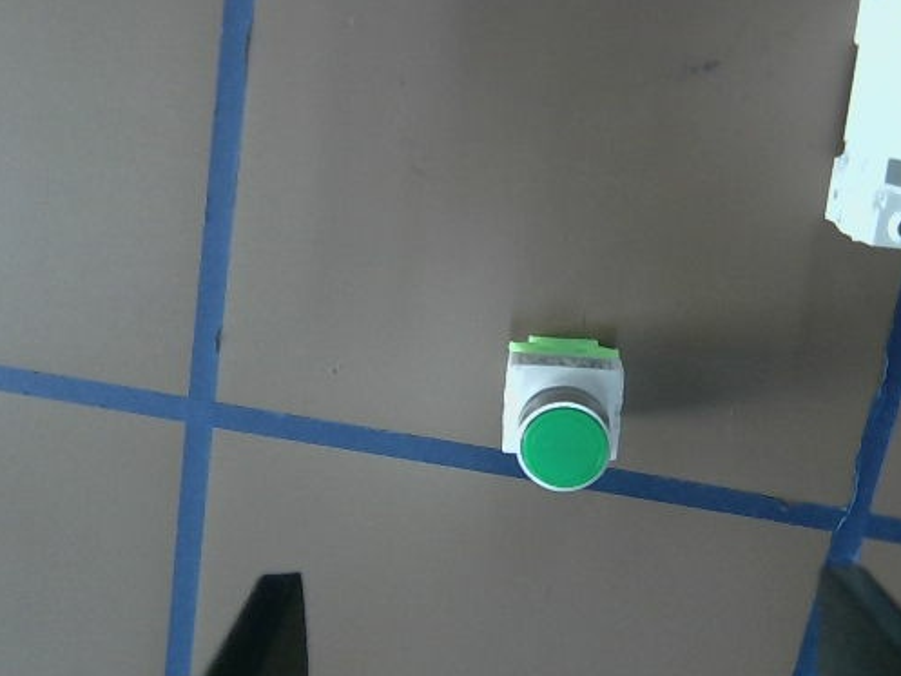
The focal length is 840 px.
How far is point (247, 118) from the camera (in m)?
0.280
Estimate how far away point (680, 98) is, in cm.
27.0
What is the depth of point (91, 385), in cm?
30.4
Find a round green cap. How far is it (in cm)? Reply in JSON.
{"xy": [566, 443], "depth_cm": 23.2}
